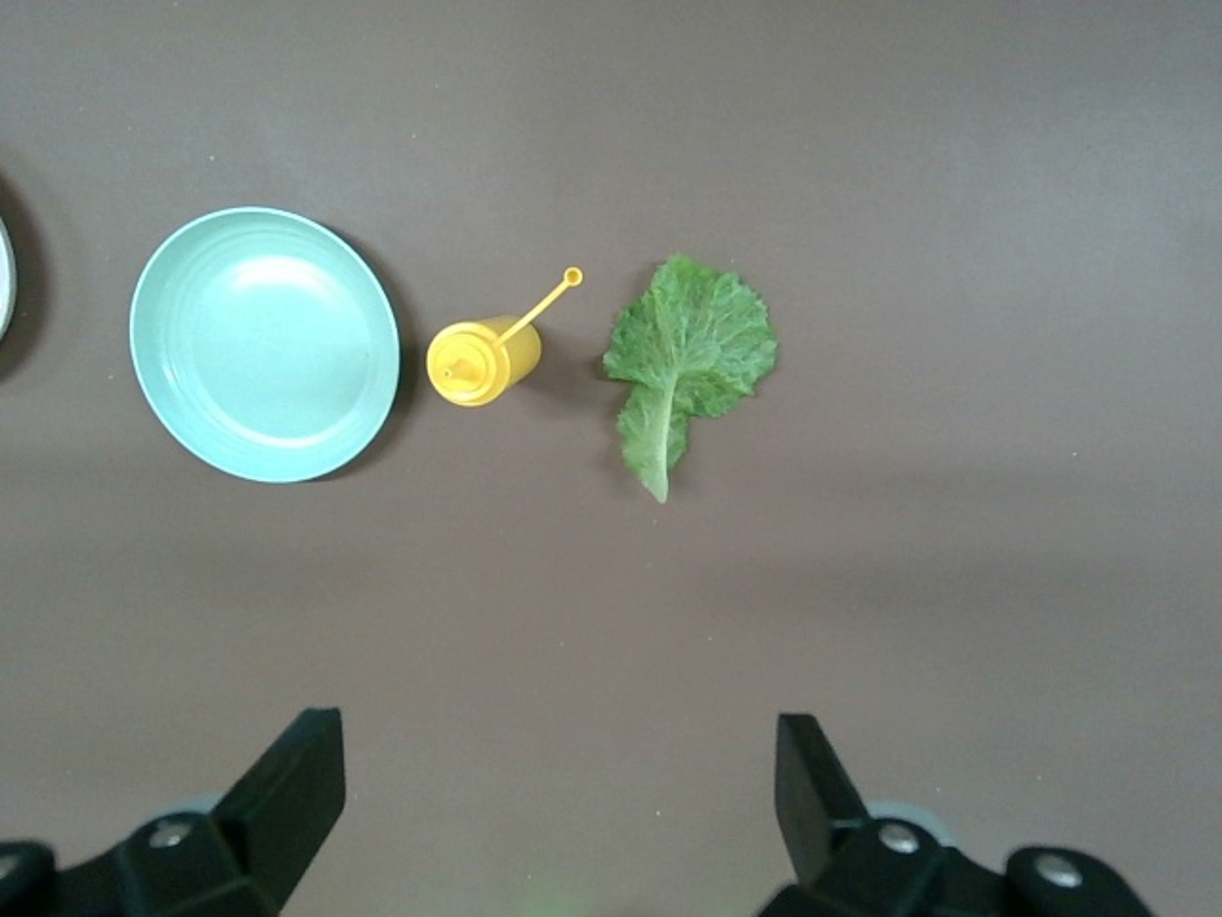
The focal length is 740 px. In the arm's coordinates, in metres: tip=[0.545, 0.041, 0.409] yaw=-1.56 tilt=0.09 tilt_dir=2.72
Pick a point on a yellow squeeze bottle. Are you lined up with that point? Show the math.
Yellow squeeze bottle: at (478, 358)
Where the gripper would land: (615, 436)
Offset right in the image ≈ -0.070 m
Offset up in the image ≈ 0.069 m
Image right, in the arm's axes = (cos(yaw), sin(yaw)) = (cos(-1.56), sin(-1.56)) = (0.011, -1.000)
Image up, in the arm's axes = (-sin(yaw), cos(yaw)) = (1.000, 0.011)
Move = offset right × image right + offset up × image up = -0.070 × (0.011, -1.000) + 0.069 × (1.000, 0.011) = (0.068, 0.071) m
New position = tip + move = (0.545, 0.041) + (0.068, 0.071) = (0.613, 0.112) m
Distance to move = √(0.068² + 0.071²) = 0.098 m
Lined up (within 0.02 m)? 0.098 ≥ 0.02, so no
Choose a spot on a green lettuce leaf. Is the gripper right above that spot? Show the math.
Green lettuce leaf: at (694, 344)
Where the gripper would land: (615, 436)
Offset right in the image ≈ 0.058 m
Offset up in the image ≈ 0.069 m
Image right, in the arm's axes = (cos(yaw), sin(yaw)) = (cos(-1.56), sin(-1.56)) = (0.011, -1.000)
Image up, in the arm's axes = (-sin(yaw), cos(yaw)) = (1.000, 0.011)
Move = offset right × image right + offset up × image up = 0.058 × (0.011, -1.000) + 0.069 × (1.000, 0.011) = (0.070, -0.057) m
New position = tip + move = (0.545, 0.041) + (0.070, -0.057) = (0.615, -0.016) m
Distance to move = √(0.070² + (-0.057)²) = 0.090 m
Lined up (within 0.02 m)? 0.090 ≥ 0.02, so no
